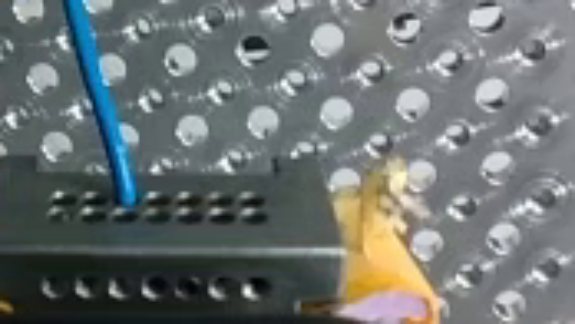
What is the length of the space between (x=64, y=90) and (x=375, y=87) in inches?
3.40

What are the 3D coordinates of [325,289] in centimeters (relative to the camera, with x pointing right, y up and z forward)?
(0.4, -1.4, 11.2)

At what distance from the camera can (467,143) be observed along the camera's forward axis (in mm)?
276

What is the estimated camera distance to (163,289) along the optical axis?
0.370 ft

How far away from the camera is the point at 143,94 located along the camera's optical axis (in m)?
0.276

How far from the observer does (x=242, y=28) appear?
0.881ft

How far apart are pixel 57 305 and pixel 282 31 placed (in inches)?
6.56

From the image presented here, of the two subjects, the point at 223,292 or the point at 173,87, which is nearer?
the point at 223,292

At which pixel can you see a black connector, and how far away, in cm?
(117,259), 10.9 cm

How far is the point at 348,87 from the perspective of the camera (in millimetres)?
273

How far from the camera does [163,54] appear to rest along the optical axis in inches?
10.69

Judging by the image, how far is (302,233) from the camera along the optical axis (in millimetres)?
113

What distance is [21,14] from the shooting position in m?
0.269

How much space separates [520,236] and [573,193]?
1.8cm

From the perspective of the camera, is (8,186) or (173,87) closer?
(8,186)

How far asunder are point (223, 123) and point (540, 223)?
9.0 cm

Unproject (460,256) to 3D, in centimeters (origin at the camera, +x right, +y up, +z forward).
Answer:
(4.8, -2.6, 28.6)
